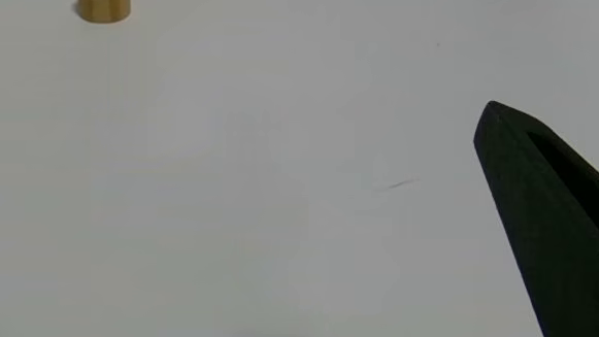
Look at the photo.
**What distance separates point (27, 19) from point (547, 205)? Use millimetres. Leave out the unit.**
347

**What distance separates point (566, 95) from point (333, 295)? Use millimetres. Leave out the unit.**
200

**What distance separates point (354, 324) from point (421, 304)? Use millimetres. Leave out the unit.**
28

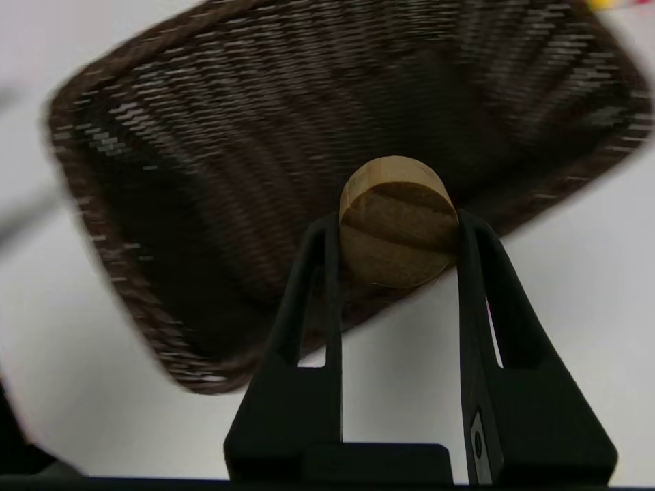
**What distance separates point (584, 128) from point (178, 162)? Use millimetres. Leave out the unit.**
286

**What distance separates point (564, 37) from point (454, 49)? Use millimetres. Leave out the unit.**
108

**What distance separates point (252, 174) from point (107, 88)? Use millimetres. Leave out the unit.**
113

